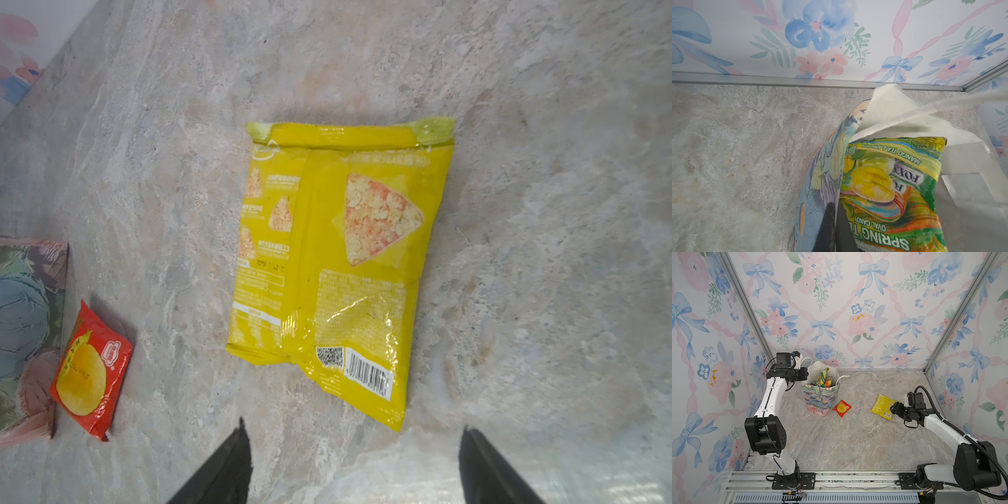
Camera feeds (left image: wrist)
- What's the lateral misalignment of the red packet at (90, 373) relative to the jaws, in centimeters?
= 24.3 left
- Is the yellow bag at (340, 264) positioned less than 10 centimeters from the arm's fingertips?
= Yes.
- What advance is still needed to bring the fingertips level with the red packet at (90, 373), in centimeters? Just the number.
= 15.5
